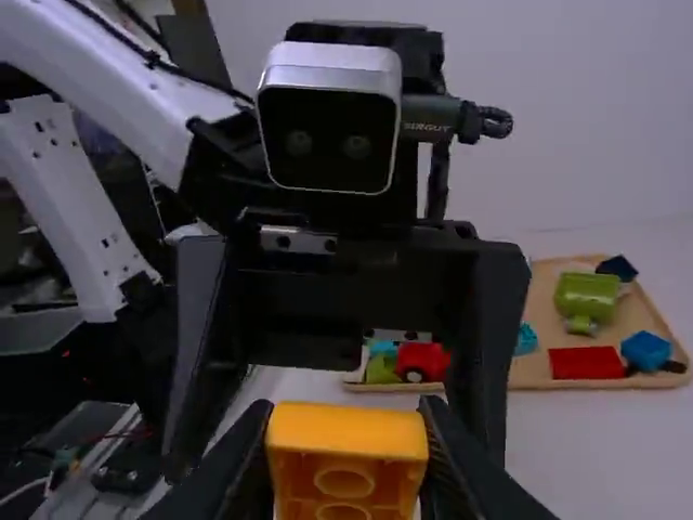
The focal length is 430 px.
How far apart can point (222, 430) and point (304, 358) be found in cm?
37.3

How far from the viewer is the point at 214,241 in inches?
6.01

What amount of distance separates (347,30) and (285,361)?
131 mm

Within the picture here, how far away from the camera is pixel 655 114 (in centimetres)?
63.6

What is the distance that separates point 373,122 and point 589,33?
26.46 inches

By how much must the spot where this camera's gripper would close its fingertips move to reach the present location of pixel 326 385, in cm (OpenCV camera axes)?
(-2.7, 11.5, 43.6)

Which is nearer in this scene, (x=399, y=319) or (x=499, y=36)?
(x=399, y=319)

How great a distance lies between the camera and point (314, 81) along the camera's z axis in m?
0.109

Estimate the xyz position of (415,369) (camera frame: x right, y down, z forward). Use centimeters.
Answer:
(7.6, 11.8, 48.1)

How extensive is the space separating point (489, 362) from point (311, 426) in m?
0.070

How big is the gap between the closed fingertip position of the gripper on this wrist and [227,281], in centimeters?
7.9

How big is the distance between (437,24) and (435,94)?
62.7cm

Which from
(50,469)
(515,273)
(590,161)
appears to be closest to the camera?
(515,273)

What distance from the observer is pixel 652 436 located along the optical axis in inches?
14.57

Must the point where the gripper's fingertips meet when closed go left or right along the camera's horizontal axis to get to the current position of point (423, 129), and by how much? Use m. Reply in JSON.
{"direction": "right", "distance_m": 0.023}

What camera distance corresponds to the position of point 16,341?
0.537 metres

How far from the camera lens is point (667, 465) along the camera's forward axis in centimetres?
34.5

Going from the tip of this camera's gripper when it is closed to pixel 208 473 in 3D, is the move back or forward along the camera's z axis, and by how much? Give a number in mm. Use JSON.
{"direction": "back", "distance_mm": 33}

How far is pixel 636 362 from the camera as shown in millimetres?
427

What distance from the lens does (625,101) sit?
2.091 feet

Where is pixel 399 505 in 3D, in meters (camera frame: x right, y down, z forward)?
(0.010, 0.048, 0.084)

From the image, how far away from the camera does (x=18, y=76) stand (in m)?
0.324

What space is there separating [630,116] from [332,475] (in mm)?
763

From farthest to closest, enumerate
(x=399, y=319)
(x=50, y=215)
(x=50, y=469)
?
(x=50, y=469)
(x=50, y=215)
(x=399, y=319)

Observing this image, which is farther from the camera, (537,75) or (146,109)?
(537,75)

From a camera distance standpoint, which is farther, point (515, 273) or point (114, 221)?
point (114, 221)

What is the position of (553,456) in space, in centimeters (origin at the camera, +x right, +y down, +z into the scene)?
(18.3, 17.0, 37.5)
